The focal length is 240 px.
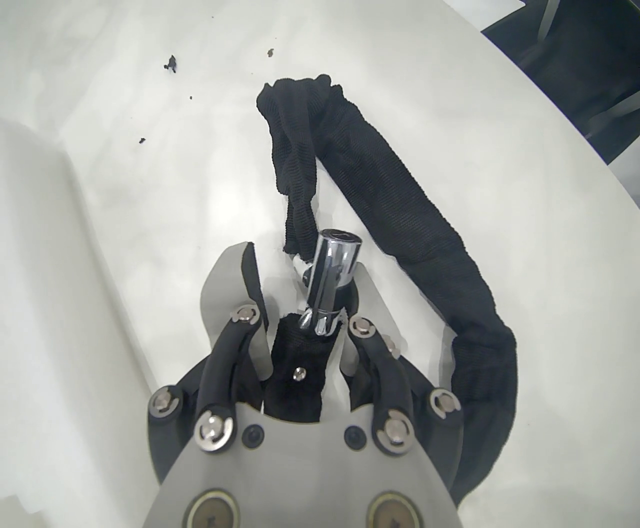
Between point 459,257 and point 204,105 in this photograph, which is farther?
point 204,105

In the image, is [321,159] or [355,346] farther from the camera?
[321,159]

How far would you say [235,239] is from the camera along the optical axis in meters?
0.146

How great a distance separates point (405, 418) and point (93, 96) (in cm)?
28.4

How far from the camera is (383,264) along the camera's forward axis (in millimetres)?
135

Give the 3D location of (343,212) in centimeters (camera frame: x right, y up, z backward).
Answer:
(2.2, 3.3, -14.2)

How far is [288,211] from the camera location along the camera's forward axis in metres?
0.127

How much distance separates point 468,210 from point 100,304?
0.226m

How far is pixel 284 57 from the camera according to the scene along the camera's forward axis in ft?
0.523

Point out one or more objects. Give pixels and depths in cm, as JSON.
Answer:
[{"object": "chrome lock cylinder", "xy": [331, 273], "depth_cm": 10.3}]

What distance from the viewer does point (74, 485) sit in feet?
0.324

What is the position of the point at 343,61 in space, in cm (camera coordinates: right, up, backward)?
(2.5, 13.9, -15.4)

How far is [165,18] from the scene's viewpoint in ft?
0.577

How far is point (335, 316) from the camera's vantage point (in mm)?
106

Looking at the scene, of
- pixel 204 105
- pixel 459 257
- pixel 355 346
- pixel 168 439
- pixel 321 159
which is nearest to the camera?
pixel 168 439

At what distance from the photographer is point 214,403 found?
64mm

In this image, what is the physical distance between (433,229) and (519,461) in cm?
13.5

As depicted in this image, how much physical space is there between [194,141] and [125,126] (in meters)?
0.060
